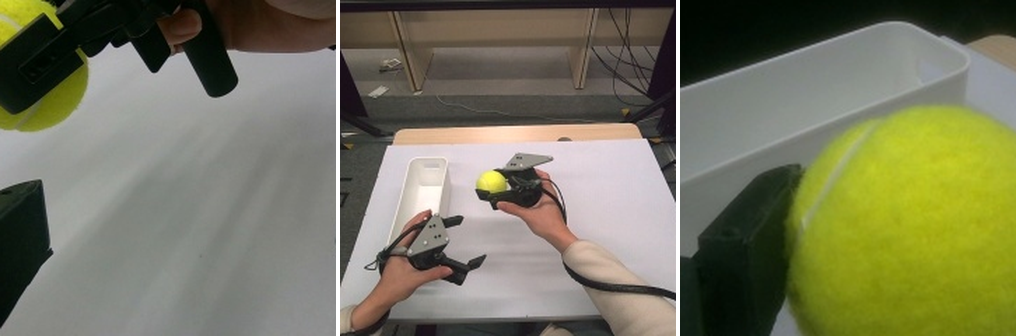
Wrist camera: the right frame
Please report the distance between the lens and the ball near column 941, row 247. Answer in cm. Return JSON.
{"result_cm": 5.6}

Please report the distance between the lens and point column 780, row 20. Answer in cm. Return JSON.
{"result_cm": 110.9}

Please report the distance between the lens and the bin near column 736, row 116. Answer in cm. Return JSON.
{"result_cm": 27.7}

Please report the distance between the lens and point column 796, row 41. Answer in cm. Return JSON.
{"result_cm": 117.2}

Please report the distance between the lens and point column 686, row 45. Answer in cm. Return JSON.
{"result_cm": 104.2}

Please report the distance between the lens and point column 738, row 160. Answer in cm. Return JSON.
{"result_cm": 19.2}

